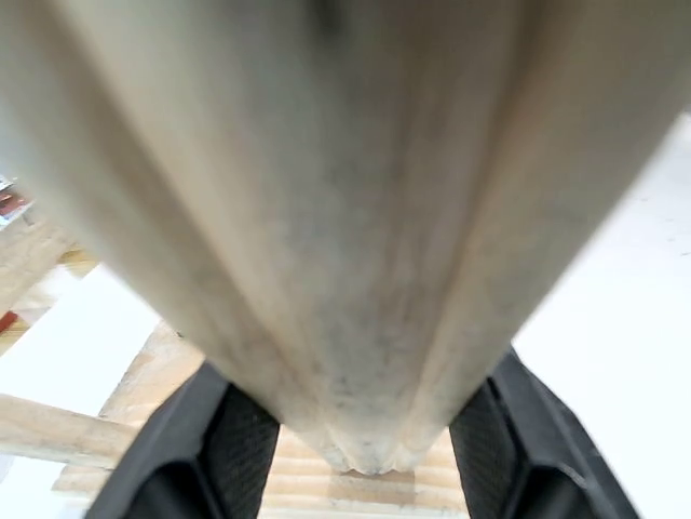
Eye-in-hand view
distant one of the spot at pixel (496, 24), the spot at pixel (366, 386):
the spot at pixel (366, 386)
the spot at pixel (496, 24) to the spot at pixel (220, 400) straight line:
2.7 in
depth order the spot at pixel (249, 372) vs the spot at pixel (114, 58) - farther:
the spot at pixel (249, 372)
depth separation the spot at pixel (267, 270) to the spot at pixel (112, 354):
8.5 in
